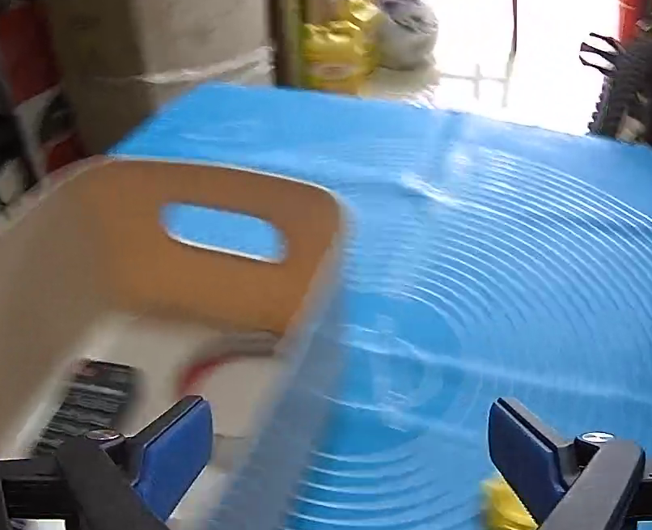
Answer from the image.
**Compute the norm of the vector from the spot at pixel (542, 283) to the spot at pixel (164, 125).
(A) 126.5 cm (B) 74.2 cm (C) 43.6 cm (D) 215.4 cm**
(C) 43.6 cm

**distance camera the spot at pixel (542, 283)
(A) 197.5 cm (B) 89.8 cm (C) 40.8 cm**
(C) 40.8 cm

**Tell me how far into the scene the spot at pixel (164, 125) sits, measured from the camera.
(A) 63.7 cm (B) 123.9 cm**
(A) 63.7 cm

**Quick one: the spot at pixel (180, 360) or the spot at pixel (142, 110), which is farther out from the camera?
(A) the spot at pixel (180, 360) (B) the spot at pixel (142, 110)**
(B) the spot at pixel (142, 110)

